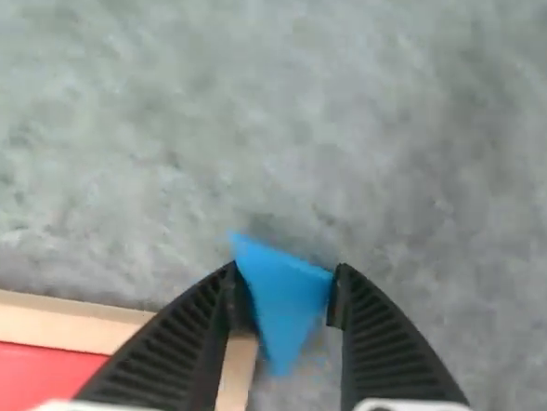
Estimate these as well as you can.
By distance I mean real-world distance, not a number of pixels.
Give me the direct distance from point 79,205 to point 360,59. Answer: 8.6 cm
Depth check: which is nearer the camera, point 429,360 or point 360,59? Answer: point 429,360
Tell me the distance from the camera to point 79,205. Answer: 11.4 cm
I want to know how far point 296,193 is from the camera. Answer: 12.2 cm
